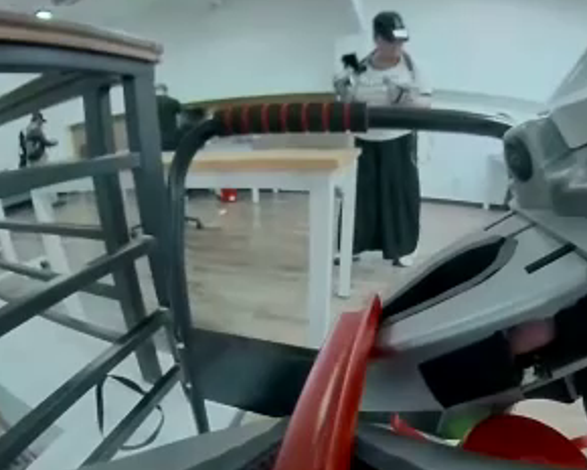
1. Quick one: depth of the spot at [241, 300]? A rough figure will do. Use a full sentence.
From where the picture was taken, the spot at [241, 300] is about 163 centimeters away.
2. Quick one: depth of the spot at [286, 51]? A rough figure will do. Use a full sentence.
From where the picture was taken, the spot at [286, 51] is about 400 centimeters away.
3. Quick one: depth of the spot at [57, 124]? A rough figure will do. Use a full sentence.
From where the picture was taken, the spot at [57, 124] is about 547 centimeters away.
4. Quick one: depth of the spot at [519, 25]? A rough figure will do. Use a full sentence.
From where the picture was taken, the spot at [519, 25] is about 295 centimeters away.
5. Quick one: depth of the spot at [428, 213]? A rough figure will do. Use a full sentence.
From where the picture was taken, the spot at [428, 213] is about 345 centimeters away.
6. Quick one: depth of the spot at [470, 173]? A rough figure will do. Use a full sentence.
From where the picture was taken, the spot at [470, 173] is about 381 centimeters away.
